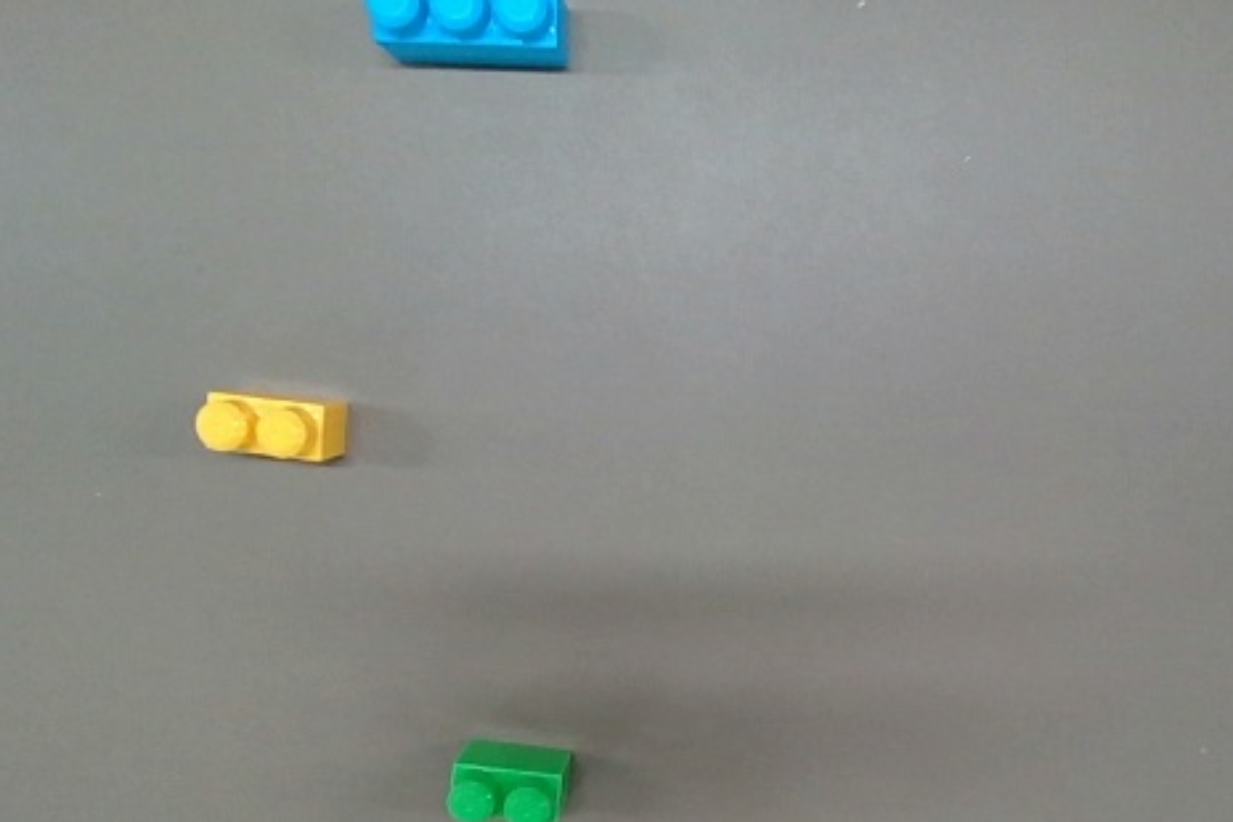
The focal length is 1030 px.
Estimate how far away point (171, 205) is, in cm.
56.9
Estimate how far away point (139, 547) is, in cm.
59.9
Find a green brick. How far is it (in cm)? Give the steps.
Location: (515, 780)
Endpoints: (451, 778), (569, 794)
Size in pixels = √((569 − 451)² + (794 − 778)²) = 119 px
Physical size ≈ 6.8 cm
Depth = focal length × physical size ÷ size in pixels = 1030 × 6.8 ÷ 119 = 58.9 cm
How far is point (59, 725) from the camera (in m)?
0.615
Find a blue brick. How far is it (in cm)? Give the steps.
Location: (457, 19)
Endpoints: (371, 17), (567, 23)
Size in pixels = √((567 − 371)² + (23 − 17)²) = 196 px
Physical size ≈ 9.7 cm
Depth = focal length × physical size ÷ size in pixels = 1030 × 9.7 ÷ 196 = 51.0 cm
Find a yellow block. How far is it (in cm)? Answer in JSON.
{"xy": [234, 422], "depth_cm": 54.0}
